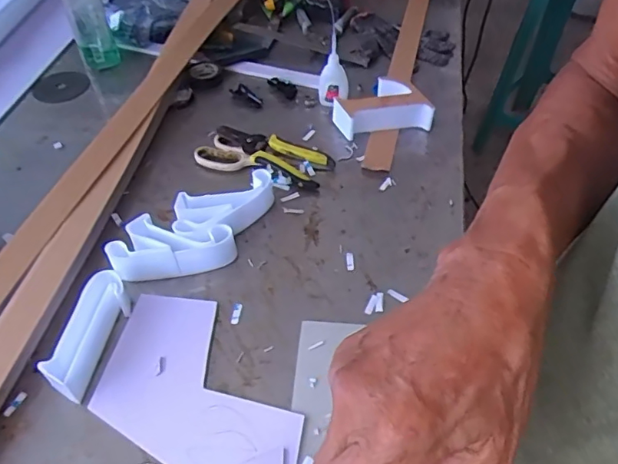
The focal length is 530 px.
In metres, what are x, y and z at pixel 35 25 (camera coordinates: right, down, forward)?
(-0.495, -0.373, 0.952)

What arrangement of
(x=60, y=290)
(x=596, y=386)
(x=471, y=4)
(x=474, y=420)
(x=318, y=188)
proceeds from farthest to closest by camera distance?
(x=471, y=4)
(x=318, y=188)
(x=60, y=290)
(x=596, y=386)
(x=474, y=420)

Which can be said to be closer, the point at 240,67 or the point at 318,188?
the point at 318,188

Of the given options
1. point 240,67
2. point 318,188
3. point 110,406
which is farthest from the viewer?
point 240,67

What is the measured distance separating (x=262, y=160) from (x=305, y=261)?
0.572ft

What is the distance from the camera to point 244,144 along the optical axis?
0.724 metres

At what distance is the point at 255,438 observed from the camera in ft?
1.535

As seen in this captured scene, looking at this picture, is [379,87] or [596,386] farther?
[379,87]

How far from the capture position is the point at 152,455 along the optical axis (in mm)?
464

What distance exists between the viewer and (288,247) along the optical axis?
630mm

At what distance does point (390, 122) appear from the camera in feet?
2.518

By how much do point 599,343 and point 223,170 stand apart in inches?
21.75

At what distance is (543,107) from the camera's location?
346 mm

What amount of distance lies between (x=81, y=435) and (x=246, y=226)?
282 mm

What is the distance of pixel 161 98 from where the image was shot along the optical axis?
0.795m

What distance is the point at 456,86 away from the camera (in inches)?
34.87

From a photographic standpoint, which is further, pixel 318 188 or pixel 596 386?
pixel 318 188

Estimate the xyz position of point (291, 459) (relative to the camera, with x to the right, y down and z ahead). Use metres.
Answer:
(-0.015, 0.197, 0.454)

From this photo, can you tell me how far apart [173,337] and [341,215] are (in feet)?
0.830

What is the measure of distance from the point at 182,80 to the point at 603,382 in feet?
2.485

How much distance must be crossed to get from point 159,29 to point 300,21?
10.28 inches

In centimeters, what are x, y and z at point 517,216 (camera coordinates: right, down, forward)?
(10.2, -0.8, 25.8)

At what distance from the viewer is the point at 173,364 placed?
20.56 inches
